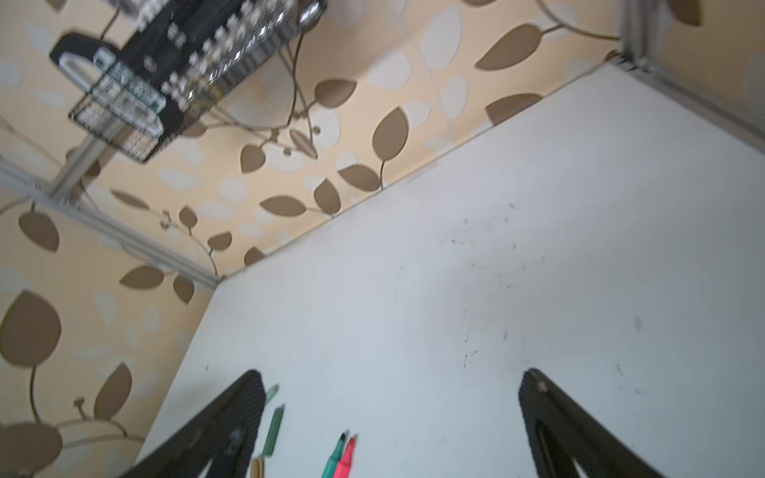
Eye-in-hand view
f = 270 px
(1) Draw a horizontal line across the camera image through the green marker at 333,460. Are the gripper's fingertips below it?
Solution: no
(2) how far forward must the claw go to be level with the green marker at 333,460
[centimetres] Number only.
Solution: 11.7
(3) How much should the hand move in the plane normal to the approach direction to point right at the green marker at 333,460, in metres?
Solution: 0.070 to the left; 0.296 down
